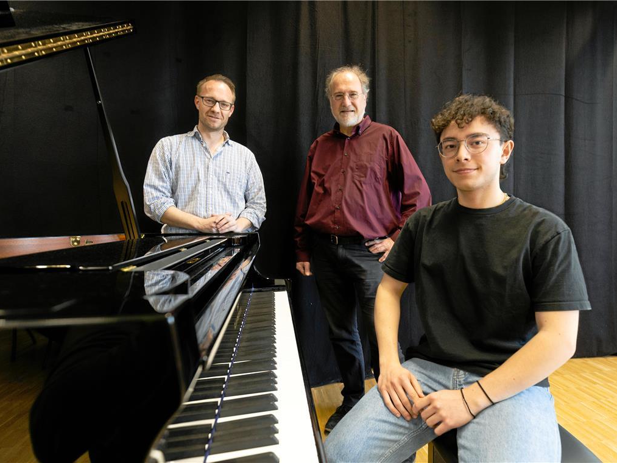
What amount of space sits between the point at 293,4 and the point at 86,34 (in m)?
1.70

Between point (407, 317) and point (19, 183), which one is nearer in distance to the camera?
point (19, 183)

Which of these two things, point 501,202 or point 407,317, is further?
point 407,317

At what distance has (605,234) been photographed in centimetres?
284

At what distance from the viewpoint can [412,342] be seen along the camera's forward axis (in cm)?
260

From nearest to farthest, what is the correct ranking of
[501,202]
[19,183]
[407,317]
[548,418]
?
1. [548,418]
2. [501,202]
3. [19,183]
4. [407,317]

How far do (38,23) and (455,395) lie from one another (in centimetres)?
140

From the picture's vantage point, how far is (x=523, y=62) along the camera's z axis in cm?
276

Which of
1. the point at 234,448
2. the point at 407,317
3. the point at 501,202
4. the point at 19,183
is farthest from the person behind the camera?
the point at 407,317

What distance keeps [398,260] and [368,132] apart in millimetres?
1110

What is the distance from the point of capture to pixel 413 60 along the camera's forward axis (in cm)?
258

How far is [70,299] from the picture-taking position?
19.1 inches

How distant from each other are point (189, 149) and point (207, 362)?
69.5 inches

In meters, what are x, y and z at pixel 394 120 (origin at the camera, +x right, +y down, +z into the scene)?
(0.56, -0.72, 2.58)

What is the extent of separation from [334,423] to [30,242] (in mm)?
1649

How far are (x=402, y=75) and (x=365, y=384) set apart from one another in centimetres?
200

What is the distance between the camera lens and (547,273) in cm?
101

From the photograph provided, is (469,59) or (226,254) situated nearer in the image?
(226,254)

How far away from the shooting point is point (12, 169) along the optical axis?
7.03ft

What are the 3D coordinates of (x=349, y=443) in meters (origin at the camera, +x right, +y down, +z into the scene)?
(0.11, 0.56, 1.04)

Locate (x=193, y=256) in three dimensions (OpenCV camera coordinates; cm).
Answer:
(-30, 6, 101)

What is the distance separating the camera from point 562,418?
6.75 ft

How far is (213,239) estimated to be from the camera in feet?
4.63
